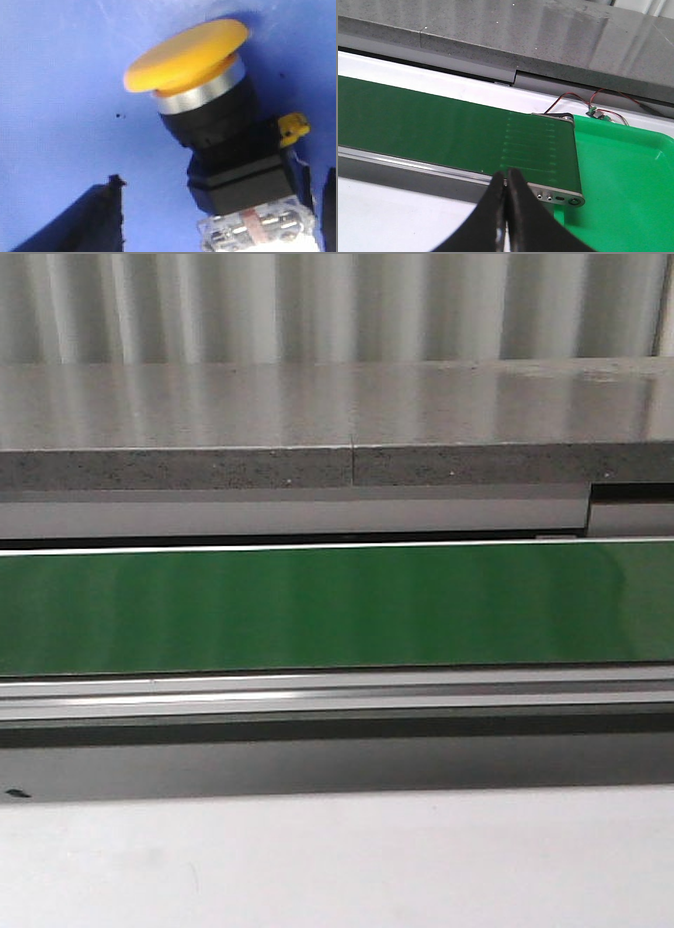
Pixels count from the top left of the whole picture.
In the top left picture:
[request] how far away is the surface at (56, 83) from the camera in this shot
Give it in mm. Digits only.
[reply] 173
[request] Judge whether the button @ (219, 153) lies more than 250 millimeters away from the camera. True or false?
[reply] False.
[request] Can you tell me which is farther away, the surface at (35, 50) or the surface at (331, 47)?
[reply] surface at (35, 50)
